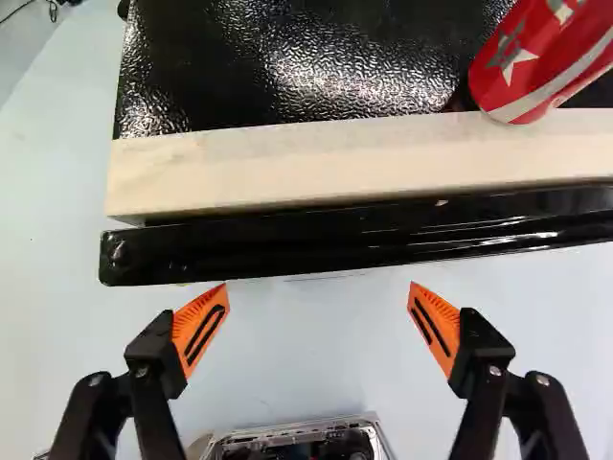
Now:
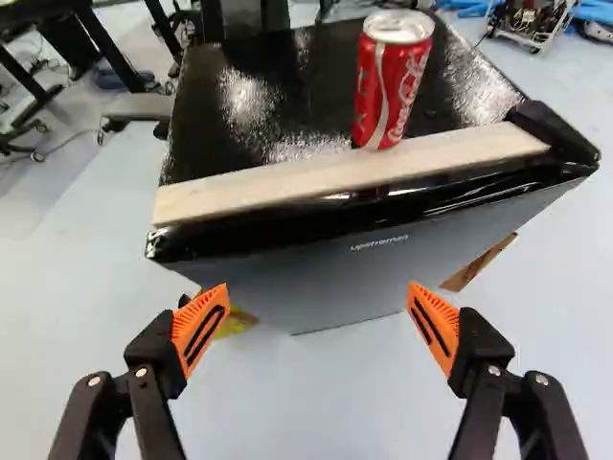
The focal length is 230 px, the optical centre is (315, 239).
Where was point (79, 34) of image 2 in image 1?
out of view
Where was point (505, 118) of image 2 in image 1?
out of view
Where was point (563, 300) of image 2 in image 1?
[555, 275]
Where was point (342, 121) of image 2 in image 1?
[443, 46]
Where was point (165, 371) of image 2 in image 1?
on the gripper
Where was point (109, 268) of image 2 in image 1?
[81, 187]
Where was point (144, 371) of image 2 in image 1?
on the gripper
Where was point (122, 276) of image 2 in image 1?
[97, 198]
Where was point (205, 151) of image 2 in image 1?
[192, 72]
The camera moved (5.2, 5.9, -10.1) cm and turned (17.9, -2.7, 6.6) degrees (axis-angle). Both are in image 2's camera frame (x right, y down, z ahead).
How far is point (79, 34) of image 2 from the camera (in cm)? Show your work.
Same point in image 1: out of view, so can't triangulate
Depth by eye: about 205.3 cm
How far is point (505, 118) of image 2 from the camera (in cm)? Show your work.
Same point in image 1: out of view, so can't triangulate
Depth by eye: about 27.3 cm
